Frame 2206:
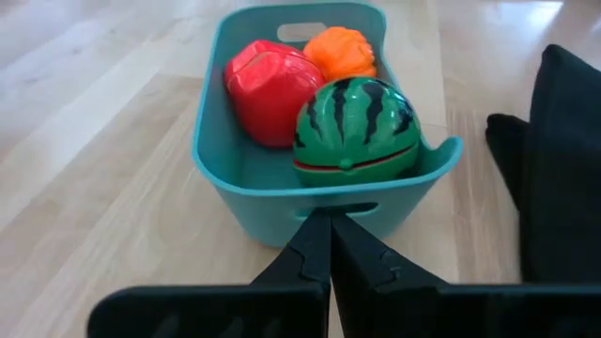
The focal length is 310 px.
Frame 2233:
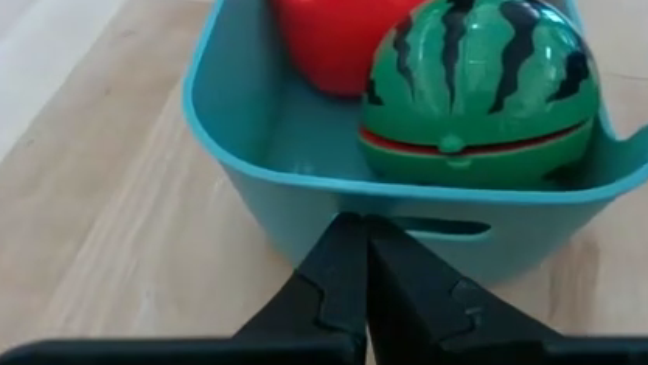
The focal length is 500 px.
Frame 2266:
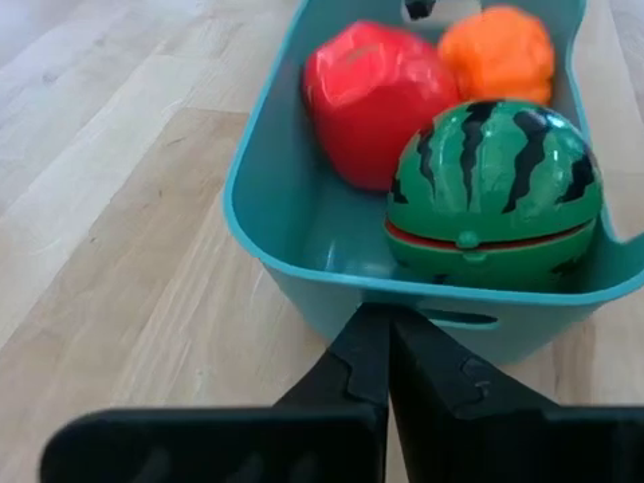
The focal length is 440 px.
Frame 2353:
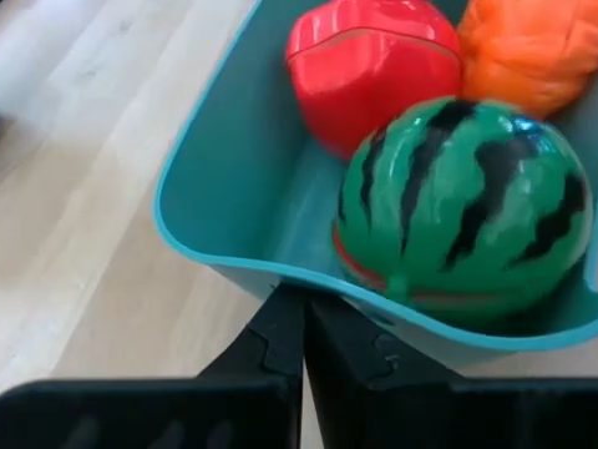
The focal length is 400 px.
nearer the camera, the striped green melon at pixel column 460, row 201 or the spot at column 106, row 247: striped green melon at pixel column 460, row 201
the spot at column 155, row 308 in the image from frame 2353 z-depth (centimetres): 16.7
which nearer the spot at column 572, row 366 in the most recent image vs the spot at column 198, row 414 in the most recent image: spot at column 198, row 414 in the most recent image
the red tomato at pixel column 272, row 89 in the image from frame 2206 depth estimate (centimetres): 16.2
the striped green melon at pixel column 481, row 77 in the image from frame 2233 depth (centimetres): 11.7
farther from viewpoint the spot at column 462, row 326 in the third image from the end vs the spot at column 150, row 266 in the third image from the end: spot at column 150, row 266 in the third image from the end
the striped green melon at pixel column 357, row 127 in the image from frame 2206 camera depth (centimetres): 12.9
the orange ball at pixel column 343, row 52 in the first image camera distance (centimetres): 18.8
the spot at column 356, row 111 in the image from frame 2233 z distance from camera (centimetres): 17.9
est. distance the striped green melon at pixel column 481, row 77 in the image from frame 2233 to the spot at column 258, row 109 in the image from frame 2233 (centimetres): 7.4
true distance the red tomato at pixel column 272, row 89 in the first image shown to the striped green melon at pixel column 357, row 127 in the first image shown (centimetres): 5.7
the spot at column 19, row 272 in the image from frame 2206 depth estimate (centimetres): 15.0
